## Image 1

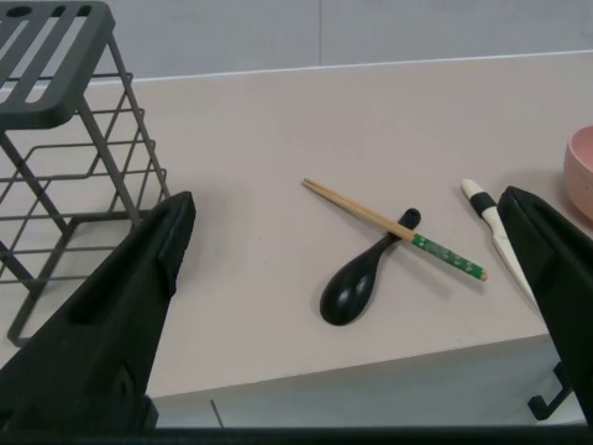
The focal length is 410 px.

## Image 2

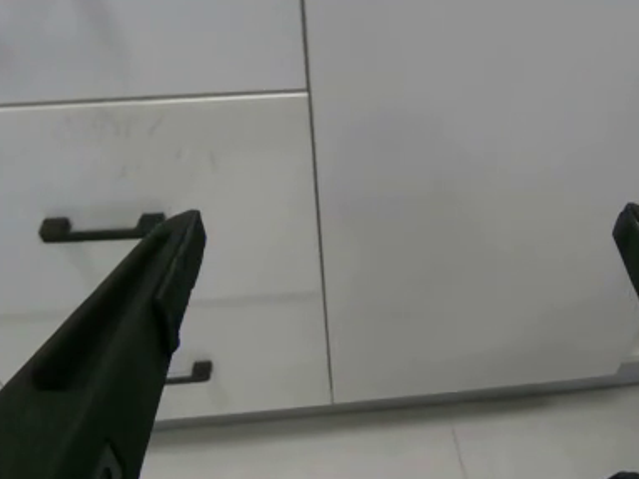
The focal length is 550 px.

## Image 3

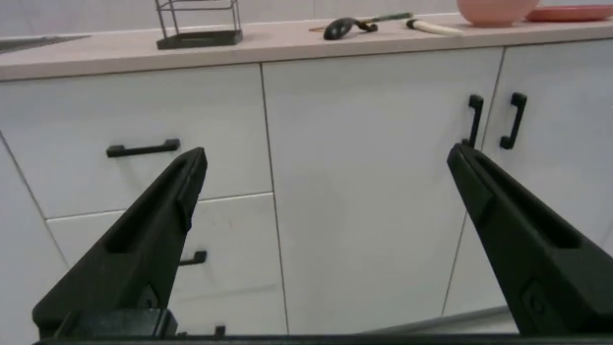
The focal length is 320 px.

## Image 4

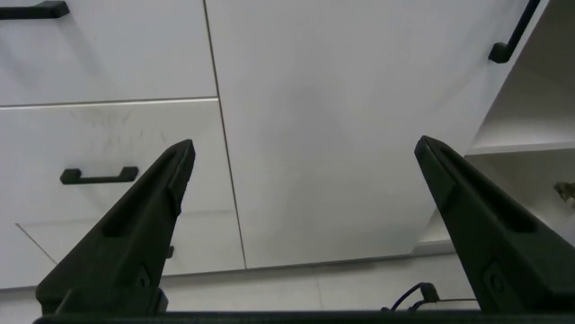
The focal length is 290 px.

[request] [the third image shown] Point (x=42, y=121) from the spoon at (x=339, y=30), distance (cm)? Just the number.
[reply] 46.2
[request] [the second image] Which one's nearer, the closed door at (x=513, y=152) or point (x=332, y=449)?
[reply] closed door at (x=513, y=152)
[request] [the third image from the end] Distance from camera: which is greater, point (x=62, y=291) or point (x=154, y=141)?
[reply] point (x=62, y=291)
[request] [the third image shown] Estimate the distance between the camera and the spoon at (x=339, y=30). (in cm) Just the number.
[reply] 52.2
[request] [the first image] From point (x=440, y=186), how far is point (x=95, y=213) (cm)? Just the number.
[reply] 38.4
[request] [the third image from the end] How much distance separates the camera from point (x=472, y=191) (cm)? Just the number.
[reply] 51.2
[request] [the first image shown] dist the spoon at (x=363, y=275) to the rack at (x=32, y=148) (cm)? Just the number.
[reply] 45.1
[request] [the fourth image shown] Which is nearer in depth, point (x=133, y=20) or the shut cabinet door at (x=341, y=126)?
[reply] point (x=133, y=20)
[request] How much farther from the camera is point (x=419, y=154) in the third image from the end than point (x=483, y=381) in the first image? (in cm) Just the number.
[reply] 8.9
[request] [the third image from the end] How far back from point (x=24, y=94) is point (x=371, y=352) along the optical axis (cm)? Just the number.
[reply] 21.4
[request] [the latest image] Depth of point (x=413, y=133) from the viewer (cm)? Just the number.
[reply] 46.2
